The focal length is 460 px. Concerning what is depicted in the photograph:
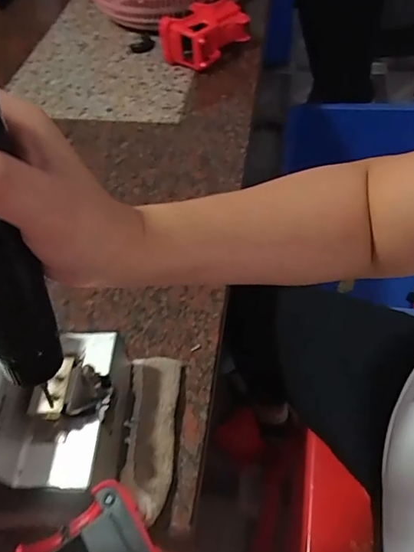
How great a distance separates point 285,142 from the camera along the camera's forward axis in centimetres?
125.7

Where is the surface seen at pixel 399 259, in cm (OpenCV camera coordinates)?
(13.6, -1.2, 32.3)

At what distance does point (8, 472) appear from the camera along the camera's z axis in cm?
36.0

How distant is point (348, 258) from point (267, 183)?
8.0 cm

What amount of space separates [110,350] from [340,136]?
1.009 metres

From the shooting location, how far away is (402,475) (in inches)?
15.60

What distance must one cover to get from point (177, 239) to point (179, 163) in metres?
0.438

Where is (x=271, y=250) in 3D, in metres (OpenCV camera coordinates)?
(0.041, -0.016, 0.291)

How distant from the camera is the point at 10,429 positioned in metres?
0.344

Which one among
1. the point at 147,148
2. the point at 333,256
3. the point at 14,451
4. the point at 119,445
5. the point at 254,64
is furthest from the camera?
the point at 254,64

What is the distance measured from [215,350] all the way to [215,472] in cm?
71.4

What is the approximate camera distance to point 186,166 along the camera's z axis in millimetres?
656

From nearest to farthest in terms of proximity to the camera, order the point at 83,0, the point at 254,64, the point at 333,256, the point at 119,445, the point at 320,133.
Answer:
1. the point at 333,256
2. the point at 119,445
3. the point at 254,64
4. the point at 83,0
5. the point at 320,133

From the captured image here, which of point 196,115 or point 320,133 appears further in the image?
point 320,133

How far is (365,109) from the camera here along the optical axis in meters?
1.095

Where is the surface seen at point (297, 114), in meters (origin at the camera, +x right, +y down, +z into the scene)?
(0.234, -0.421, 1.161)

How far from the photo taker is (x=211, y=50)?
0.783 meters

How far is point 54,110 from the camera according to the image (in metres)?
0.744

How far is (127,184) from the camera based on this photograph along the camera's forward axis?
63.2 centimetres

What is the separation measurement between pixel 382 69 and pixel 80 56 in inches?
57.60

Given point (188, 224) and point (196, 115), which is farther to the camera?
point (196, 115)

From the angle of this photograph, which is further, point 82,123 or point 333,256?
point 82,123

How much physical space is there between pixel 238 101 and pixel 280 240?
0.510 m
